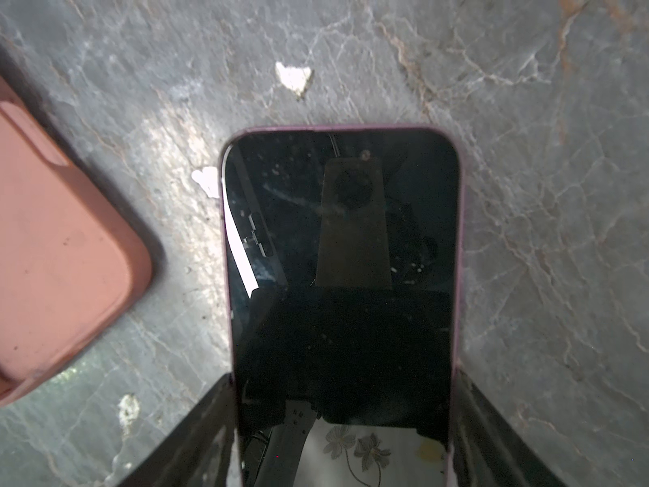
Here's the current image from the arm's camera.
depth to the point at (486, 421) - 2.7 inches
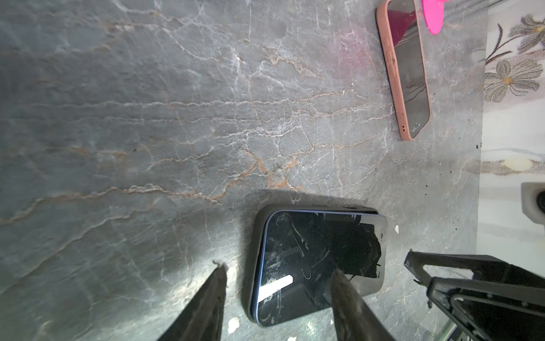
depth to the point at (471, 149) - 16.8 inches
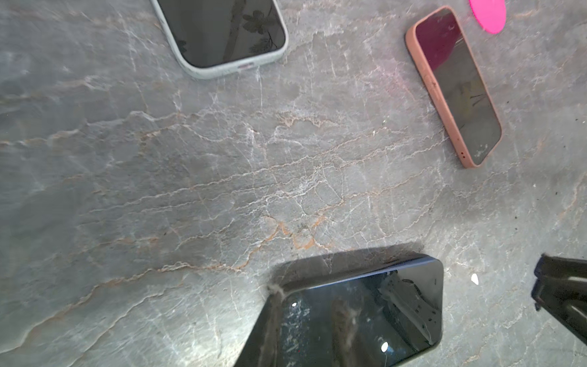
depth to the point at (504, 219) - 9.7 inches
